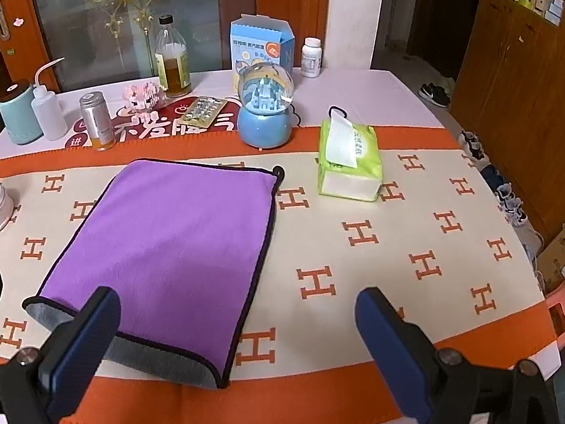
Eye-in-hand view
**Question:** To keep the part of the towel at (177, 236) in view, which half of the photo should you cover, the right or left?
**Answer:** Right

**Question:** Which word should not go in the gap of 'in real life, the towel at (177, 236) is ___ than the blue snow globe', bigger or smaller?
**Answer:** Smaller

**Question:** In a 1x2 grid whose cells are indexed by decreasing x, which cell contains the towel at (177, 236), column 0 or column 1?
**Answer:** Column 1

